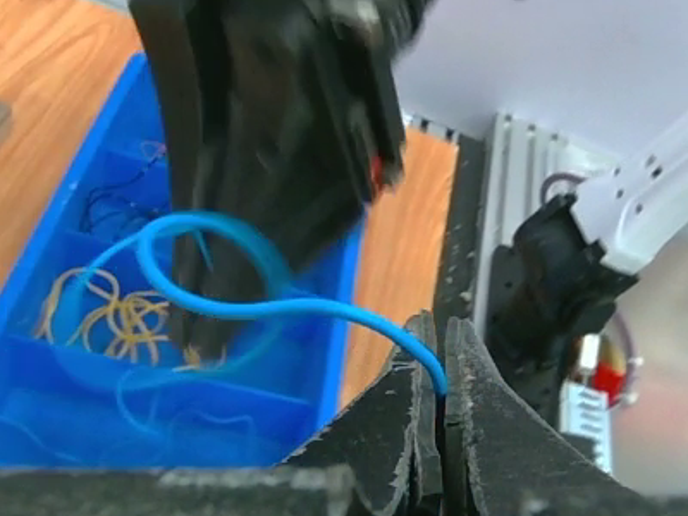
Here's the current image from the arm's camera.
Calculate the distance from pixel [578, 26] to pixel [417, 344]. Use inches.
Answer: 28.1 in
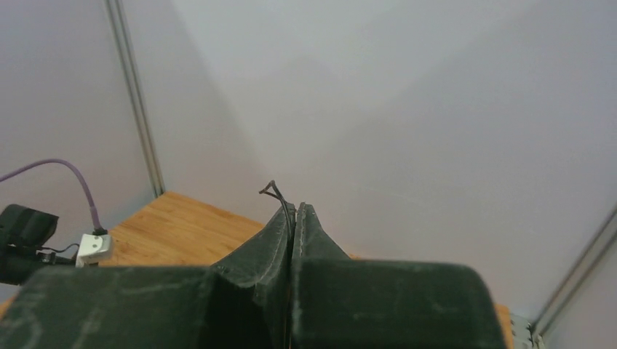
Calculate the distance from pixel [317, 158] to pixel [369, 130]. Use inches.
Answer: 6.3 in
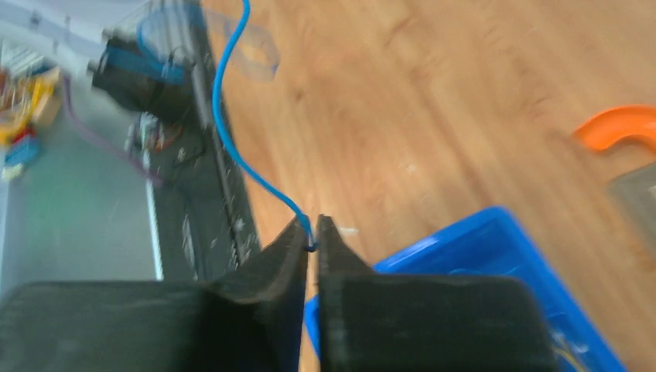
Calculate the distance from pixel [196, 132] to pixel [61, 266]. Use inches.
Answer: 12.5 in
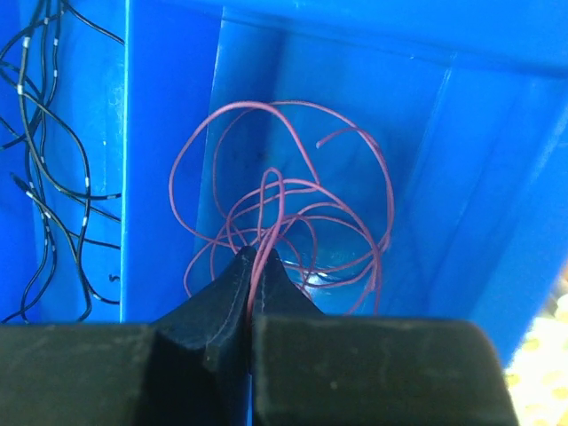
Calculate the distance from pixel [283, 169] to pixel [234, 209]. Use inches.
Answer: 1.0 in
